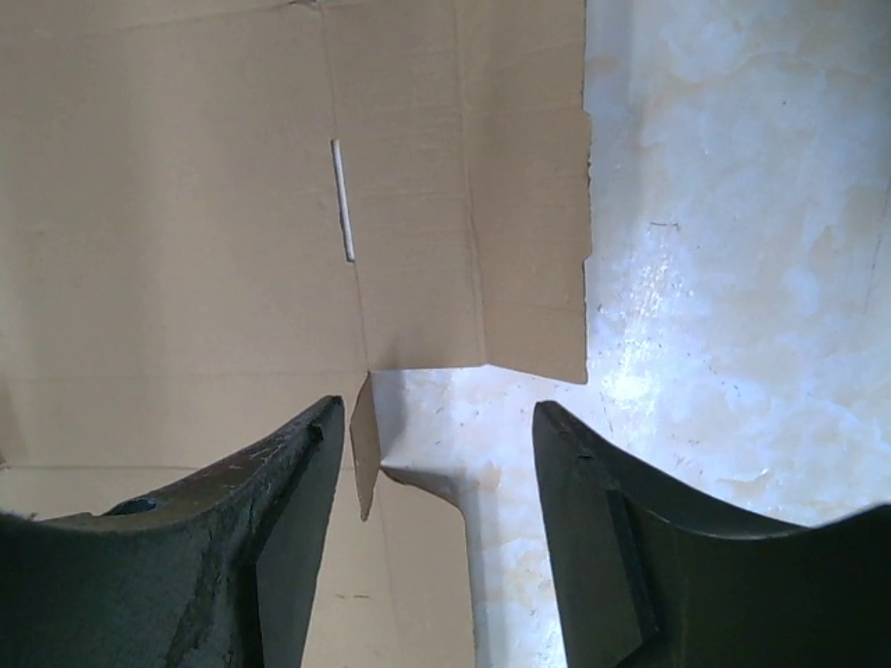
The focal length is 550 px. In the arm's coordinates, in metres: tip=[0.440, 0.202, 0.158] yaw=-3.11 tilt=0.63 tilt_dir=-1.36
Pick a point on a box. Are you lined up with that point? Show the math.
Box: at (270, 202)
Going straight down, the gripper lands at: (470, 311)
Error right in the picture ≈ -0.102 m
Error up in the picture ≈ 0.054 m
Picture right, in the arm's axes = (cos(yaw), sin(yaw)) = (cos(-3.11), sin(-3.11)) = (-1.000, -0.032)
Picture up, in the arm's axes = (-sin(yaw), cos(yaw)) = (0.032, -1.000)
Move = error right × picture right + error up × picture up = -0.102 × (-1.000, -0.032) + 0.054 × (0.032, -1.000) = (0.104, -0.051) m
New position = tip + move = (0.440, 0.202) + (0.104, -0.051) = (0.544, 0.151) m
Distance to move = √(0.104² + (-0.051)²) = 0.116 m
Lined up (within 0.02 m)? 0.116 ≥ 0.02, so no
